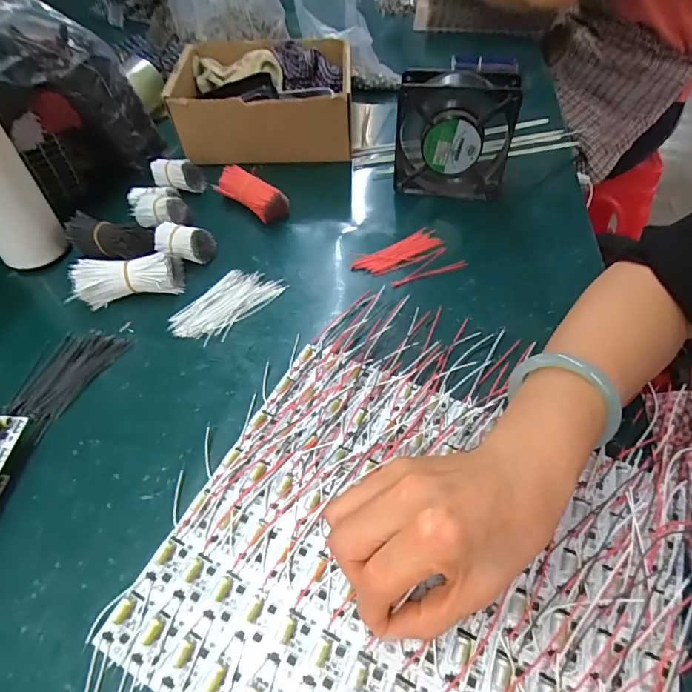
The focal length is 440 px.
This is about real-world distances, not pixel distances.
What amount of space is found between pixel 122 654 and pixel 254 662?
0.07 metres

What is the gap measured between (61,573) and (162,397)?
13.0 cm

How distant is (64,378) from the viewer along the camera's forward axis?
35.5 cm

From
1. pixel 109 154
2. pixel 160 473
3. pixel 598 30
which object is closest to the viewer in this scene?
pixel 160 473

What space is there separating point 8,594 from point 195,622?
117mm

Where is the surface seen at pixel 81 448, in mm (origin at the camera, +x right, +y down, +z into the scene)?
(-194, 75, 320)

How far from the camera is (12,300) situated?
467mm

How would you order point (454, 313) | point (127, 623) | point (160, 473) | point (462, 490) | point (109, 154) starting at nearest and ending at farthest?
1. point (462, 490)
2. point (127, 623)
3. point (160, 473)
4. point (454, 313)
5. point (109, 154)

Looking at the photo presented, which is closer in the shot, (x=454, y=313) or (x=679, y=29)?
(x=454, y=313)

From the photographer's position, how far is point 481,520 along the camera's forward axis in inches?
8.01

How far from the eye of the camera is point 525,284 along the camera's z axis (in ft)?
1.37

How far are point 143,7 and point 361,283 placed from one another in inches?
31.99

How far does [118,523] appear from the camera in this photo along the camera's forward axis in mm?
289

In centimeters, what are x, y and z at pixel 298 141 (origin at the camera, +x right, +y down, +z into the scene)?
(-5.6, -24.2, 51.7)

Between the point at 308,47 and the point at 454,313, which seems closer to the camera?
the point at 454,313

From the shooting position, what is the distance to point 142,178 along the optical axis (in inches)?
21.46

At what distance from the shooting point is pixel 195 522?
0.29 m

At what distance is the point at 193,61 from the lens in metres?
0.55

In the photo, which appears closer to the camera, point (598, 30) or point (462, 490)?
point (462, 490)

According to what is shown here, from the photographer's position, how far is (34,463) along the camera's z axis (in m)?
0.31

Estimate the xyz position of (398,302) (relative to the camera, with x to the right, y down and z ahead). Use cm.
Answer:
(4.9, -4.0, 40.1)

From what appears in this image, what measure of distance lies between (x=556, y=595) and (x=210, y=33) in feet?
2.23

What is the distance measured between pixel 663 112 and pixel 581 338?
89.9 centimetres
